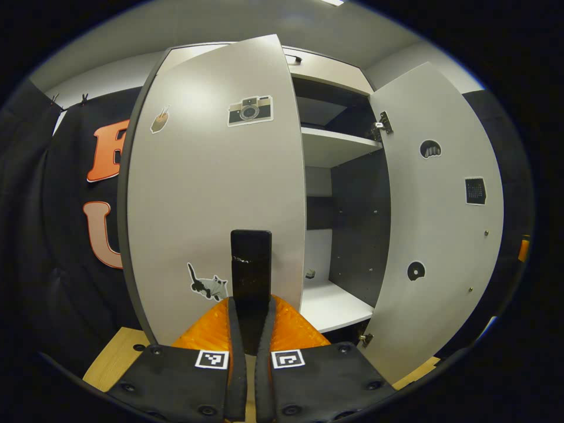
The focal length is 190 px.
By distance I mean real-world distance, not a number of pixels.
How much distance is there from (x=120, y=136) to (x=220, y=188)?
2.517 feet

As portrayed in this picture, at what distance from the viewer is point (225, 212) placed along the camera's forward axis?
176mm

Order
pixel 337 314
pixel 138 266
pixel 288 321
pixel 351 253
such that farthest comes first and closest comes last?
pixel 351 253 → pixel 337 314 → pixel 138 266 → pixel 288 321

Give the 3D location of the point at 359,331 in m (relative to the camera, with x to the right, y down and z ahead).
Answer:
(0.207, 0.318, 0.337)

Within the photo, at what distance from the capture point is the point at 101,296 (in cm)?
46.2

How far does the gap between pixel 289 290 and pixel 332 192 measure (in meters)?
0.466

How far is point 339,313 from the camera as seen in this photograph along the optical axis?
33.7 centimetres

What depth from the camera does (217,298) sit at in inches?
6.73

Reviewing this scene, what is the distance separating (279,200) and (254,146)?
0.219 feet

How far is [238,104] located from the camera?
17.7 centimetres

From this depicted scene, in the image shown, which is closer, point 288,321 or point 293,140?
point 288,321

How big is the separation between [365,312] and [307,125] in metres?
0.619

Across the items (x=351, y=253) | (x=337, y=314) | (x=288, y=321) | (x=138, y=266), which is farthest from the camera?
(x=351, y=253)

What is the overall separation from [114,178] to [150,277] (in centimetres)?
65.4

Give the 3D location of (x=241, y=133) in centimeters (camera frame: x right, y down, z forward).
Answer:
(-3.8, -9.2, 17.6)

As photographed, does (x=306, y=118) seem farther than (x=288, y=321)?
Yes

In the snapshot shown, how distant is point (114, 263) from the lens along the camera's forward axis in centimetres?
50.7

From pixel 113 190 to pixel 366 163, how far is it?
860 mm

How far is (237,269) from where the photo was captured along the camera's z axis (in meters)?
0.127

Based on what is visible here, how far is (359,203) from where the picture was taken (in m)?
0.446

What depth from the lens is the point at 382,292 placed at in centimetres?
30.6

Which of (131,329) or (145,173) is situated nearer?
(145,173)

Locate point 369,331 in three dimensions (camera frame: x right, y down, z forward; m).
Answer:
(0.210, 0.289, 0.302)
